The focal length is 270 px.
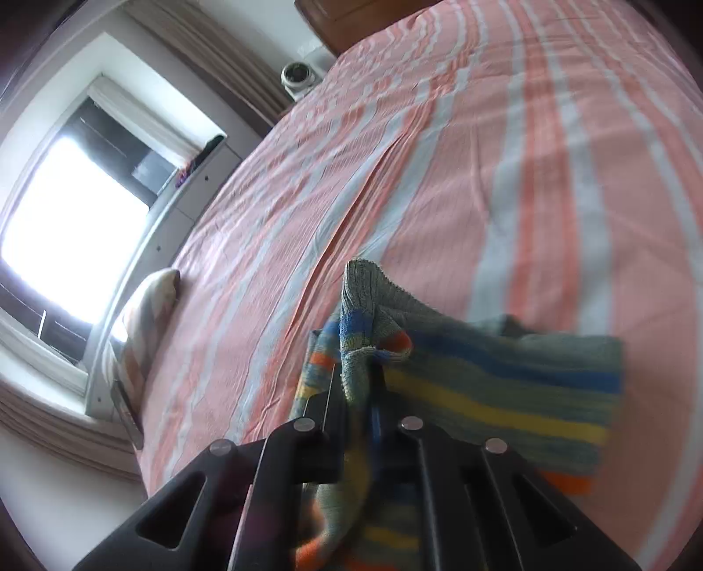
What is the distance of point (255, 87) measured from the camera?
1.43 meters

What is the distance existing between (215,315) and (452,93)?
52.1cm

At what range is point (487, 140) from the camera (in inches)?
9.47

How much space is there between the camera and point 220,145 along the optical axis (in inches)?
61.43

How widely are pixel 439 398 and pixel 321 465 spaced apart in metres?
0.07

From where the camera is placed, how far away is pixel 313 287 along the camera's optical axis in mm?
268

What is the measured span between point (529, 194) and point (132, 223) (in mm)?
2867

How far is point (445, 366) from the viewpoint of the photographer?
0.410 feet

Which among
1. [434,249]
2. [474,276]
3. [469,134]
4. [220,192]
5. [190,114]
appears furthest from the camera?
[190,114]

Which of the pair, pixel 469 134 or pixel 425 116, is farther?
pixel 425 116

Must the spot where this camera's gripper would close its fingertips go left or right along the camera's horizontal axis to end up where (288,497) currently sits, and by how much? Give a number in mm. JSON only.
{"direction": "left", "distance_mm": 17}

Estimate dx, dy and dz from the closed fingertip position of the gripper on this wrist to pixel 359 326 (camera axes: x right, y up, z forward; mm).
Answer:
(1, 24, 5)

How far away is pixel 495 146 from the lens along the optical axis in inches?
9.03

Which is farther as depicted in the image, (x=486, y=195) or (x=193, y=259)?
(x=193, y=259)

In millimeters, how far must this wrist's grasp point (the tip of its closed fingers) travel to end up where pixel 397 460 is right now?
60

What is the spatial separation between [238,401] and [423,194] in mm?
290

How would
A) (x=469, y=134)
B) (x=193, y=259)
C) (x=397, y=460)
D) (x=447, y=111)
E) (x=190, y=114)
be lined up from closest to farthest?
(x=397, y=460) < (x=469, y=134) < (x=447, y=111) < (x=193, y=259) < (x=190, y=114)

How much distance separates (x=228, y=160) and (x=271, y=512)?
2.14 meters

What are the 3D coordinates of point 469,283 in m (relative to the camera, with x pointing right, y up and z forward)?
(0.083, 0.013, 0.184)

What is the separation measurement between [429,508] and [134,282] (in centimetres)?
203.9

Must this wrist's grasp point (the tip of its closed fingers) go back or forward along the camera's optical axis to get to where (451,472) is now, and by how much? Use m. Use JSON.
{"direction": "back", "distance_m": 0.071}

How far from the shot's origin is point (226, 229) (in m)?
0.52

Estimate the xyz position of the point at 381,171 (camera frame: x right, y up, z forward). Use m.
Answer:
(0.031, 0.161, 0.306)

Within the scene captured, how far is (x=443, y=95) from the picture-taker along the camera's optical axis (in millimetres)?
338

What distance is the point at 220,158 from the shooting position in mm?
1589

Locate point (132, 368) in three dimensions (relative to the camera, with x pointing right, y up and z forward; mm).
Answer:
(-498, -149, 438)

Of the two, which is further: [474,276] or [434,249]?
[434,249]
